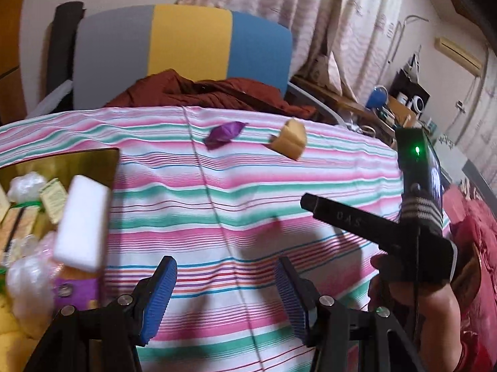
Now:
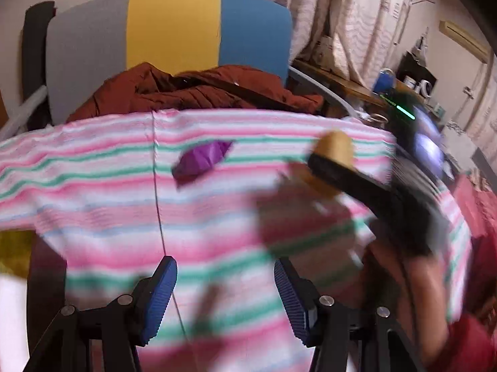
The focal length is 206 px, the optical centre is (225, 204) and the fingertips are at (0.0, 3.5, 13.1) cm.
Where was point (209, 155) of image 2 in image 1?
[231, 130]
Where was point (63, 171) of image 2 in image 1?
[118, 134]
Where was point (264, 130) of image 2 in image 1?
[266, 125]
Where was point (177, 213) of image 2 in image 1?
[210, 163]
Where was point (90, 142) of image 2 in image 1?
[138, 119]
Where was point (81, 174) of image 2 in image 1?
[136, 136]
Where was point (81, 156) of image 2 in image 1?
[131, 127]
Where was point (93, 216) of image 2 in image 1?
[151, 159]
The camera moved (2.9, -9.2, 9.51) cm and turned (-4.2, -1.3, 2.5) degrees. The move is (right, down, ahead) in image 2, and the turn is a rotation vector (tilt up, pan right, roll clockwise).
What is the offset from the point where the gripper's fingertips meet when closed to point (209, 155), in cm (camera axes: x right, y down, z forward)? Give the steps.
In image 1: (231, 130)
Lens distortion: too large to triangulate
Depth ≈ 21.4 cm
Right of the camera = (x − centre x) × depth ÷ focal length = (209 − 225) × 21.4 ÷ 206 = -1.7 cm
Down from the camera = (y − centre y) × depth ÷ focal length = (155 − 204) × 21.4 ÷ 206 = -5.1 cm
Offset = (right, down, depth) − fingertips = (-1.7, -5.1, 21.4) − (0.0, 3.5, 13.1) = (-1.7, -8.6, 8.3) cm
Between the fingers? no
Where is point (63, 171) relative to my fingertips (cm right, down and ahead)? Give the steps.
In image 1: (118, 134)
Lens distortion: too large to triangulate
Depth ≈ 20.5 cm
Right of the camera ≈ -21.1 cm
Down from the camera ≈ -4.2 cm
Offset = (right, down, depth) − fingertips = (-21.1, -4.2, 20.5) − (0.0, 3.5, 13.1) = (-21.1, -7.7, 7.4) cm
Between the fingers? no
